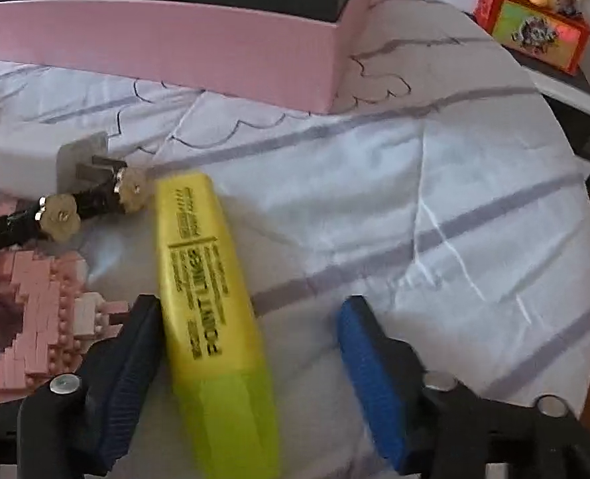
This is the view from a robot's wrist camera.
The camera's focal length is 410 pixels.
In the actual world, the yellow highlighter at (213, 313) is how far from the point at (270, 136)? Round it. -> Approx. 9 centimetres.
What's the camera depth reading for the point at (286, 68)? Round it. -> Approx. 17 centimetres.
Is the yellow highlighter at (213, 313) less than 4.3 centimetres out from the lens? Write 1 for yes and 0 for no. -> 0
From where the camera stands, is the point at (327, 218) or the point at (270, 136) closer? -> The point at (327, 218).
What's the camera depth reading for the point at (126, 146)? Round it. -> Approx. 16 centimetres.
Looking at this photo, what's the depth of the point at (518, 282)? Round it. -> Approx. 13 centimetres.
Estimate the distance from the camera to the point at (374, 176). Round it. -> Approx. 16 centimetres.
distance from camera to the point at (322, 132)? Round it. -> Approx. 17 centimetres.
